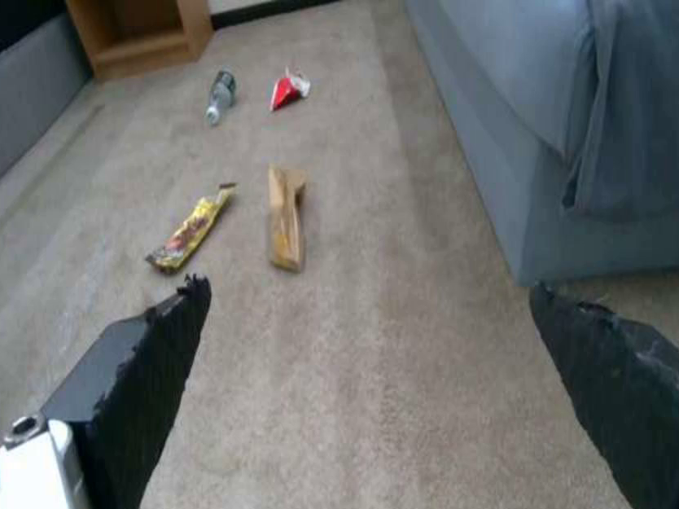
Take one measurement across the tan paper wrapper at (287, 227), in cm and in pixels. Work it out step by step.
Real span: about 17.2 cm
Edge pixels: (287, 170), (287, 269)
Span in pixels = 269 - 170 = 99 px
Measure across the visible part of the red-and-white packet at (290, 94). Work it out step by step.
Real span: about 8.1 cm
Edge pixels: (274, 88), (302, 98)
Span in pixels = sqrt((302 - 274)^2 + (98 - 88)^2) = 30 px
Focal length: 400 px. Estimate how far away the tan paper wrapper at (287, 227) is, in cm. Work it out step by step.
Distance from the camera = focal length * real span / span in pixels = 400 * 17.2 / 99 = 69.5 cm
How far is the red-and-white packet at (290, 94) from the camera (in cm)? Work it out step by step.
Distance from the camera = focal length * real span / span in pixels = 400 * 8.1 / 30 = 108.0 cm
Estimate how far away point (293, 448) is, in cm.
47.1
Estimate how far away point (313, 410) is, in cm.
49.8
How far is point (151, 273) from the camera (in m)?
0.730
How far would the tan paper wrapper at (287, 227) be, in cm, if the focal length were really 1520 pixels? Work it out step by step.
Distance from the camera = focal length * real span / span in pixels = 1520 * 17.2 / 99 = 264.1 cm
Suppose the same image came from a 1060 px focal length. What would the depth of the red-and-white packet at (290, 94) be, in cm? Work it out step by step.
Distance from the camera = focal length * real span / span in pixels = 1060 * 8.1 / 30 = 286.2 cm
